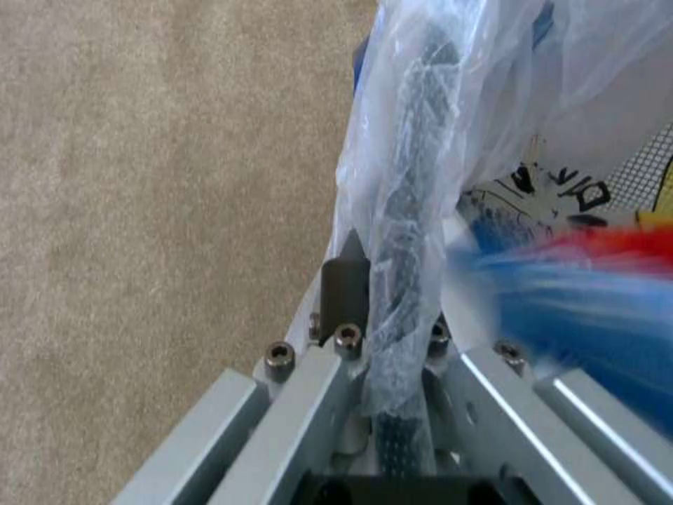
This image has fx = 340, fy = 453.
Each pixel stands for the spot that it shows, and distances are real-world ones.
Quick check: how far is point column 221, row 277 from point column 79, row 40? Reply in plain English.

Approximately 36.2 cm.

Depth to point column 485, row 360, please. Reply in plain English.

It's 8.7 cm away.

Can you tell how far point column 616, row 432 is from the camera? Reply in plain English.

About 6.8 cm.

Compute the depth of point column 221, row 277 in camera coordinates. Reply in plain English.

Looks like 44.1 cm.

